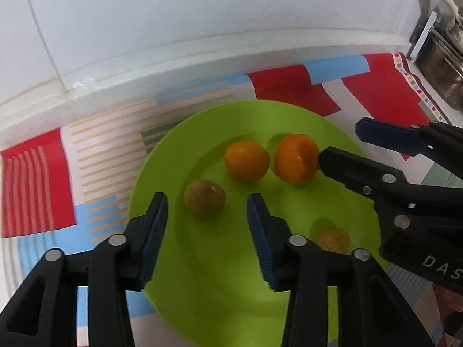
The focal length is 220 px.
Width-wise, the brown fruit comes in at 0.029 m.
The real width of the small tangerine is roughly 0.035 m.
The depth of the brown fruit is 0.145 m.
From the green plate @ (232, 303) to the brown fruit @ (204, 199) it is 0.076 m.
